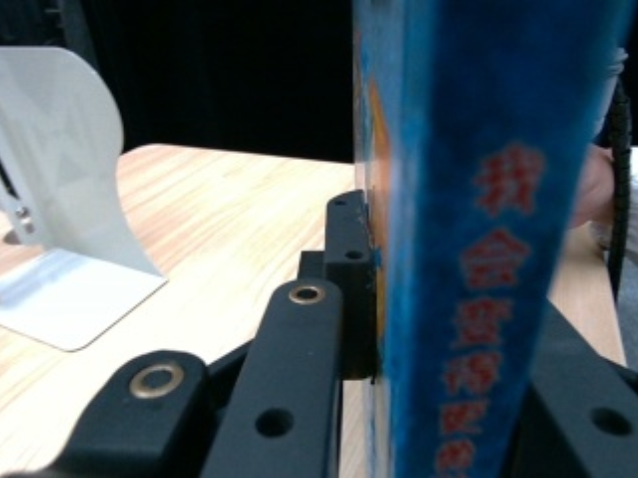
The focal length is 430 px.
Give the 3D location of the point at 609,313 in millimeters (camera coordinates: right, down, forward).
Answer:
(199, 51, 281)

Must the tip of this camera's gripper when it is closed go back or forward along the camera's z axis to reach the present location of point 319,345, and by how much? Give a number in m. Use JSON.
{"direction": "back", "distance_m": 0.044}

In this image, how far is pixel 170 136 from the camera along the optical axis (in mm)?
1047

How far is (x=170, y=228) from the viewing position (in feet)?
1.414

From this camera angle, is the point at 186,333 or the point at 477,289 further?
the point at 186,333

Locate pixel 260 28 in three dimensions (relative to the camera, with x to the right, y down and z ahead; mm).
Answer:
(-112, -405, 841)

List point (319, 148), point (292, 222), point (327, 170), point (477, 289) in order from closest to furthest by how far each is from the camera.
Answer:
point (477, 289) → point (292, 222) → point (327, 170) → point (319, 148)

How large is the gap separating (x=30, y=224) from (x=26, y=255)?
0.034 m

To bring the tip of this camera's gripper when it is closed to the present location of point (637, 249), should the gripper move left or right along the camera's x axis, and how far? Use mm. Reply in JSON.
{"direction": "right", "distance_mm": 221}

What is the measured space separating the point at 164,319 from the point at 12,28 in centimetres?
169.3

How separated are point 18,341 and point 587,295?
0.398 metres

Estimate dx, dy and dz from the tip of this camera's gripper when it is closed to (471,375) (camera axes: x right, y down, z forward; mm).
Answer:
(0, 15, -59)

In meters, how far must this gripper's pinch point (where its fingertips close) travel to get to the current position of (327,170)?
0.429

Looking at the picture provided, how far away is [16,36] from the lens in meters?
1.533

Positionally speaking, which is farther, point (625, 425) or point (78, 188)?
point (78, 188)

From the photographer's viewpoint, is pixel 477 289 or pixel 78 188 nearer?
pixel 477 289

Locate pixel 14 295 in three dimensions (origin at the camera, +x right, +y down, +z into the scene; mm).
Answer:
(-232, 44, 349)

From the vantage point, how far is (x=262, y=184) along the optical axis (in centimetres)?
50.8

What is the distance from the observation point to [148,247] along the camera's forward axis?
1.318ft

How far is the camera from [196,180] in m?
0.531

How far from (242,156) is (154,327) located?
32.9 centimetres

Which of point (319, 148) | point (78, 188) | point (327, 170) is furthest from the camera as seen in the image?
point (319, 148)

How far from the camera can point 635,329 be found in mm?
1037

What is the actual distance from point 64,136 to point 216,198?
177 mm

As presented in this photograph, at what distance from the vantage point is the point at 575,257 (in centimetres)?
33.8

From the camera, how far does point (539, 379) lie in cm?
5.7

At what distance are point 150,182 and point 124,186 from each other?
0.096 feet
